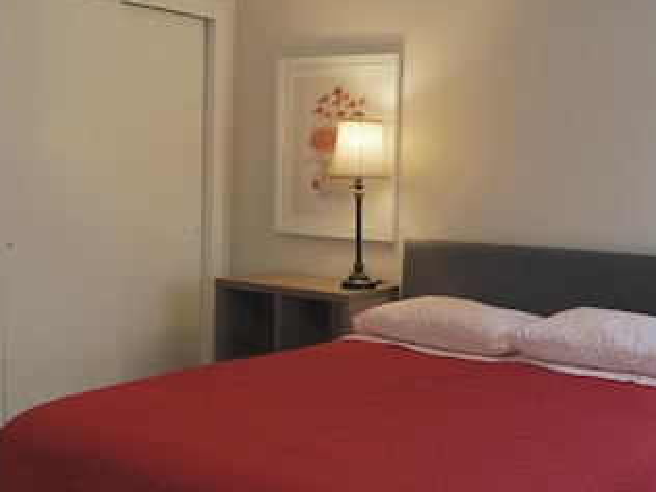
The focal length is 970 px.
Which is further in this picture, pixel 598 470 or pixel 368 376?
pixel 368 376

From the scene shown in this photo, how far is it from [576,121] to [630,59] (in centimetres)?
32

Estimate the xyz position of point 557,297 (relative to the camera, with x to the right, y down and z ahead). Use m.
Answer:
(0.90, 0.20, 3.75)

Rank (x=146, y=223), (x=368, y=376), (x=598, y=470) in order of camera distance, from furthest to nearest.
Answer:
(x=146, y=223) → (x=368, y=376) → (x=598, y=470)

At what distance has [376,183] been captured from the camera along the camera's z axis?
4.41m

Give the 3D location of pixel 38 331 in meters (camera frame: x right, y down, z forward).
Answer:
(-1.20, 0.35, 4.11)

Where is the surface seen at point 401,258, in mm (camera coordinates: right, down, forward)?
(333, 56, 4356)

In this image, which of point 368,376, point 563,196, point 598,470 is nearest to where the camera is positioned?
point 598,470

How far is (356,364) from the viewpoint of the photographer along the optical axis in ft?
10.8

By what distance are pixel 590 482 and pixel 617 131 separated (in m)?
1.92

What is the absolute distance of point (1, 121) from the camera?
389cm

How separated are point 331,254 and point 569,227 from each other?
1227mm

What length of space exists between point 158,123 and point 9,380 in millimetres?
1344

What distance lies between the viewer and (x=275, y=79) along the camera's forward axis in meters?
4.75

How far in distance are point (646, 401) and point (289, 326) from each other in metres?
1.95

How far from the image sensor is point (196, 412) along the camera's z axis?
2611 mm

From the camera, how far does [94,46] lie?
13.9 feet

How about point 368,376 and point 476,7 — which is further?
point 476,7

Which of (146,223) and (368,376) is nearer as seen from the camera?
(368,376)

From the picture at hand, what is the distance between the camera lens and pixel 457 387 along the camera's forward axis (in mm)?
2984

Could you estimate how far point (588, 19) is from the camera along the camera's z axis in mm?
3747

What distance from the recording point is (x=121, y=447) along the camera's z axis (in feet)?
7.76

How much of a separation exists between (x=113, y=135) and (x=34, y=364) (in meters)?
1.04
